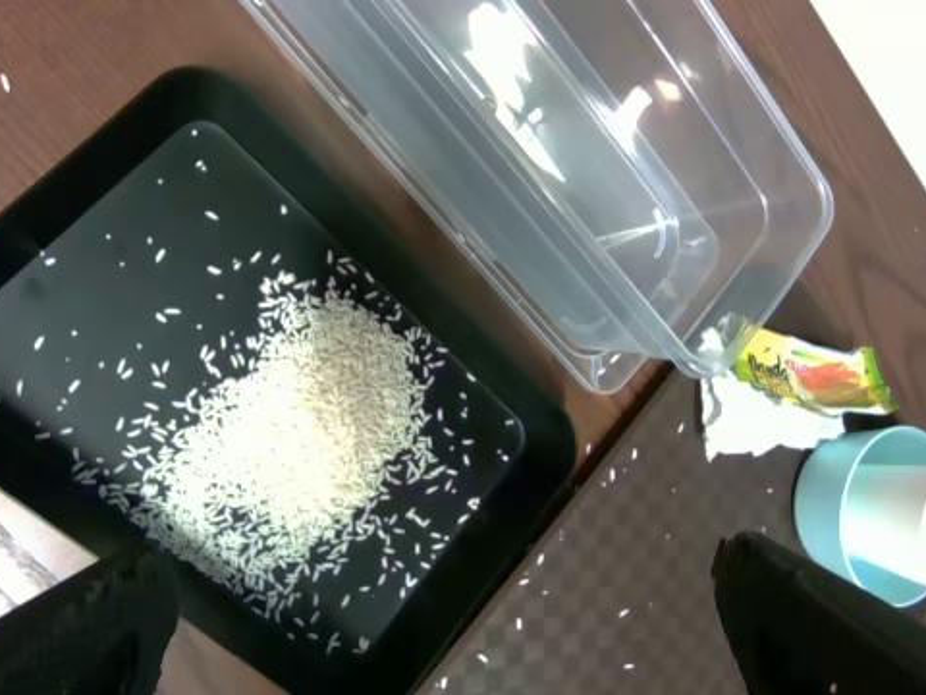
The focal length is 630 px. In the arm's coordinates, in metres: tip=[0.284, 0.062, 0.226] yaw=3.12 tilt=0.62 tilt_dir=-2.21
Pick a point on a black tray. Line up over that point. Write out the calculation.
Black tray: at (8, 292)
Going straight down, the gripper lands at: (257, 429)
Offset right in the picture ≈ -0.108 m
Offset up in the picture ≈ 0.062 m
Picture right, in the arm's axes = (cos(yaw), sin(yaw)) = (cos(3.12), sin(3.12)) = (-1.000, 0.022)
Picture up, in the arm's axes = (-sin(yaw), cos(yaw)) = (-0.022, -1.000)
Move = offset right * picture right + offset up * picture up = -0.108 * (-1.000, 0.022) + 0.062 * (-0.022, -1.000) = (0.107, -0.064) m
Target = tip + move = (0.284, 0.062) + (0.107, -0.064) = (0.391, -0.002) m
Length of the move = sqrt(0.107^2 + (-0.064)^2) = 0.125 m
Already lined up (within 0.02 m)? 0.125 >= 0.02, so no
